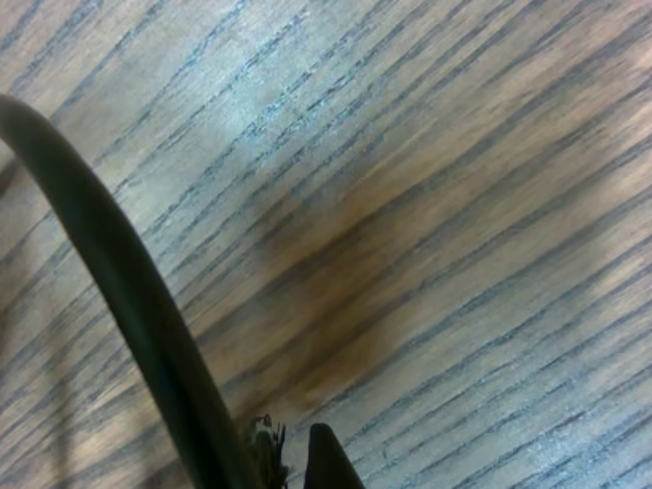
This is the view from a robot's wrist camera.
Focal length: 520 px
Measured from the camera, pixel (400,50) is 10.1 cm away.
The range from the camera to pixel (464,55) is 10.1 cm.
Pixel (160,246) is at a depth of 10.8 cm.
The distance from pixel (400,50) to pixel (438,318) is 5.4 cm.
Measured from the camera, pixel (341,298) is 10.8 cm away.
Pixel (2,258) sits 11.0 cm from the camera.
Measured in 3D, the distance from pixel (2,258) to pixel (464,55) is 10.5 cm.
